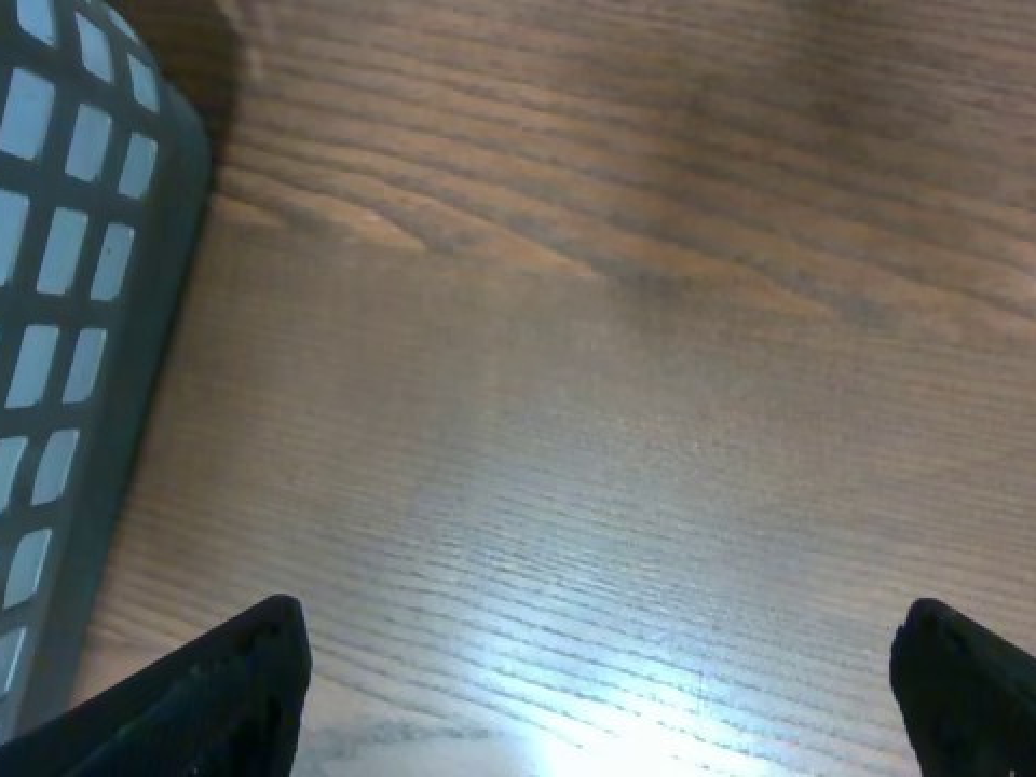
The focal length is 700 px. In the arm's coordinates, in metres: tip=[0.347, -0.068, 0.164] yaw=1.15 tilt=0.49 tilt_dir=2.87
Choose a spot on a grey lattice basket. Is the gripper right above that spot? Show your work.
Grey lattice basket: at (52, 137)
Where the gripper would land: (630, 490)
Offset right in the image ~ -0.163 m
Offset up in the image ~ 0.109 m
Image right, in the arm's axes = (cos(yaw), sin(yaw)) = (cos(1.15), sin(1.15)) = (0.408, 0.913)
Image up, in the arm's axes = (-sin(yaw), cos(yaw)) = (-0.913, 0.408)
Move = offset right * image right + offset up * image up = -0.163 * (0.408, 0.913) + 0.109 * (-0.913, 0.408) = (-0.166, -0.104) m
New position = tip + move = (0.347, -0.068) + (-0.166, -0.104) = (0.181, -0.172) m
Distance to move = sqrt((-0.166)**2 + (-0.104)**2) = 0.196 m
Lined up (within 0.02 m)? 0.196 >= 0.02, so no
